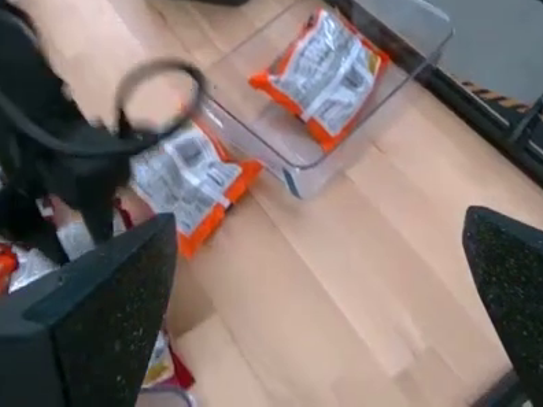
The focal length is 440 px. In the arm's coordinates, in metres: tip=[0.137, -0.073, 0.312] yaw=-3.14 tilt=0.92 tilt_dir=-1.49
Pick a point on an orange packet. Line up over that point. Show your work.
Orange packet: at (321, 78)
Going straight down, the gripper lands at: (331, 378)
Gap right in the picture ≈ 0.005 m (as if seen from straight overhead; perspective puts the point's pixel left of the landing spot)
Gap up in the picture ≈ 0.286 m
Picture right, in the arm's axes = (cos(yaw), sin(yaw)) = (cos(-3.14), sin(-3.14)) = (-1.000, -0.002)
Picture up, in the arm's axes = (-sin(yaw), cos(yaw)) = (0.002, -1.000)
Move = gap right · picture right + gap up · picture up = 0.005 · (-1.000, -0.002) + 0.286 · (0.002, -1.000) = (-0.004, -0.286) m
New position = tip + move = (0.137, -0.073) + (-0.004, -0.286) = (0.133, -0.359) m
Distance to move = √((-0.004)² + (-0.286)²) = 0.286 m
Lined up before the move (within 0.02 m)? 0.286 ≥ 0.02, so no
